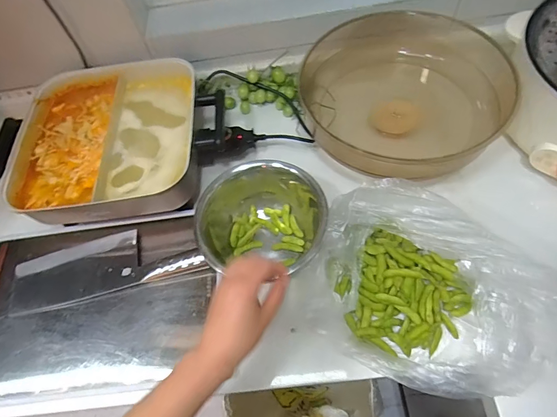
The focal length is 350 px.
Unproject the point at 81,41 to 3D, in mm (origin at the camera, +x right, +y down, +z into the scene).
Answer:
(-364, -309, 655)

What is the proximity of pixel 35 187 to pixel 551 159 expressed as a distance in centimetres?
84.6

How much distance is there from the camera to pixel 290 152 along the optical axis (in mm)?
685

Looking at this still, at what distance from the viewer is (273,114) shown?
2.437ft

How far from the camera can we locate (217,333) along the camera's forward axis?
0.357m

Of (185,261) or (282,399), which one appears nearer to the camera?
(185,261)

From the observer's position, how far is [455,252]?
461 millimetres

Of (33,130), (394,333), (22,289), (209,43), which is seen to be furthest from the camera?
(209,43)

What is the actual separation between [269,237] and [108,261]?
0.874ft

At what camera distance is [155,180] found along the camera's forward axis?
1.931 feet

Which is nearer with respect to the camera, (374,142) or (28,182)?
(28,182)

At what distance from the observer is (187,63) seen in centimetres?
65.6

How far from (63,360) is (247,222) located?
0.341 m

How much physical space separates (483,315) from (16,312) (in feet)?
2.251

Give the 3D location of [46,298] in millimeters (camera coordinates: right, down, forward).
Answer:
(-372, 144, 567)

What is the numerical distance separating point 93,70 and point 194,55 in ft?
0.669

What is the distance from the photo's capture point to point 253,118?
28.96 inches

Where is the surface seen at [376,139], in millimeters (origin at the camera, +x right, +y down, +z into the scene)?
(195, -138, 706)

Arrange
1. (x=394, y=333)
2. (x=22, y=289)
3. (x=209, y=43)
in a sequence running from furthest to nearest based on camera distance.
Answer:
(x=209, y=43), (x=22, y=289), (x=394, y=333)

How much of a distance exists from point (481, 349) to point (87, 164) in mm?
654

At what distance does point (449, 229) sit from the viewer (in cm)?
46.7

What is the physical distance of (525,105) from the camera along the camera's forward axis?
574 mm

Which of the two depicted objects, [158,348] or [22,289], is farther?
[22,289]
